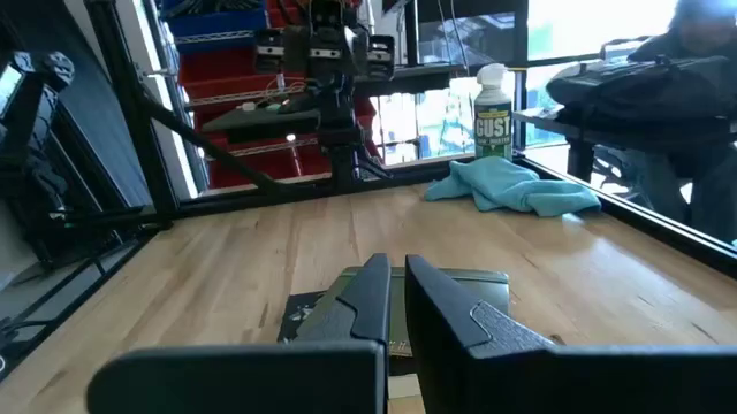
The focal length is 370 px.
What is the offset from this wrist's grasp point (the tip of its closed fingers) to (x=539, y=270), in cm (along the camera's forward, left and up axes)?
(31.0, -18.2, -5.3)

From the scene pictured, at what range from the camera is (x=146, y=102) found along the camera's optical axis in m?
0.659

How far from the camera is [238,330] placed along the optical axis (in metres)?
0.383

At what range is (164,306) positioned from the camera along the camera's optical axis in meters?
0.444

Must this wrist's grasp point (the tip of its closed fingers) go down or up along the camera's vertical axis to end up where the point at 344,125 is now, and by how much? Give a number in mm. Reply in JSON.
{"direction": "up", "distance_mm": 171}

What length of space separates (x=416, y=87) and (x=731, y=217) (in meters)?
1.584

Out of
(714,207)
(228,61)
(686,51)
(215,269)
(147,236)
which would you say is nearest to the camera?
(215,269)

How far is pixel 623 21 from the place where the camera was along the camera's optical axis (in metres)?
3.145

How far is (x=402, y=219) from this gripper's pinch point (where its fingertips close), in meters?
0.500

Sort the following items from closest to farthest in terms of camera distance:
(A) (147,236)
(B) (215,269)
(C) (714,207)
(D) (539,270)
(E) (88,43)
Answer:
(D) (539,270), (B) (215,269), (A) (147,236), (C) (714,207), (E) (88,43)

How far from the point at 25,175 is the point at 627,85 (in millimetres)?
1487

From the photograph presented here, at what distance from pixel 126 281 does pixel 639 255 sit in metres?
0.657

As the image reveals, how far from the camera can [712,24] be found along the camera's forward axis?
4.162ft

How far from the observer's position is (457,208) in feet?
2.018

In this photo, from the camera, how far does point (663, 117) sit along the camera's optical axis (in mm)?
1026

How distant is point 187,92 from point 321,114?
1.945 metres

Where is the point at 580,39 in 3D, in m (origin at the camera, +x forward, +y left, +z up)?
(3.361, -1.932, 1.528)

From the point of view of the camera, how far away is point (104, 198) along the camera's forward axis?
2.594m

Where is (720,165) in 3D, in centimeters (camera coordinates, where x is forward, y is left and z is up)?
(158.9, -151.3, 18.2)

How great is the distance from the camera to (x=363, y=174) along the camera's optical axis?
78.0 cm

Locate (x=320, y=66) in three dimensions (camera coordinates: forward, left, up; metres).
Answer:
(0.483, 0.062, 0.183)

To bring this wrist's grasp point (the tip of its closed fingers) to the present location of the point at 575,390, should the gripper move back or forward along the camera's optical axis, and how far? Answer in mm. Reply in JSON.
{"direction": "back", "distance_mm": 73}

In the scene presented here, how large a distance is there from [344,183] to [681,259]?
53.4 centimetres

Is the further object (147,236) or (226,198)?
(226,198)

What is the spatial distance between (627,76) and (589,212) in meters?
0.803

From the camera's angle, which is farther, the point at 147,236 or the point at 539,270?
the point at 147,236

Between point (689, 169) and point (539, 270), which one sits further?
point (689, 169)
